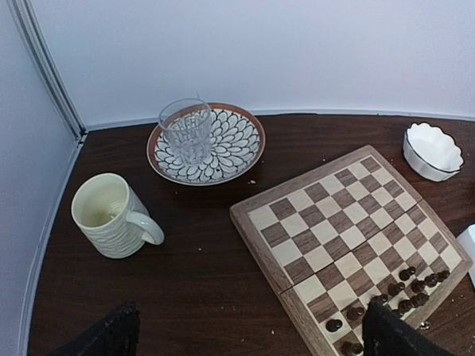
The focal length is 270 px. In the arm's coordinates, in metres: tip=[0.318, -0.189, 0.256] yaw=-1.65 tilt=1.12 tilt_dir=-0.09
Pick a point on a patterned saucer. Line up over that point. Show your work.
Patterned saucer: pixel (237, 133)
Going straight down, the gripper lands at: (247, 354)
Offset right in the picture ≈ -0.023 m
Offset up in the picture ≈ 0.367 m
Picture right, in the arm's axes = (cos(yaw), sin(yaw)) = (cos(-1.65), sin(-1.65)) = (-0.079, -0.997)
Picture up, in the arm's axes = (-sin(yaw), cos(yaw)) = (0.997, -0.079)
Move = offset right × picture right + offset up × picture up = -0.023 × (-0.079, -0.997) + 0.367 × (0.997, -0.079) = (0.368, -0.006) m
New position = tip + move = (0.318, -0.189) + (0.368, -0.006) = (0.686, -0.195) m
Length of the move = √(0.368² + (-0.006)²) = 0.368 m
Lined up to begin with (within 0.02 m)? 0.368 ≥ 0.02, so no
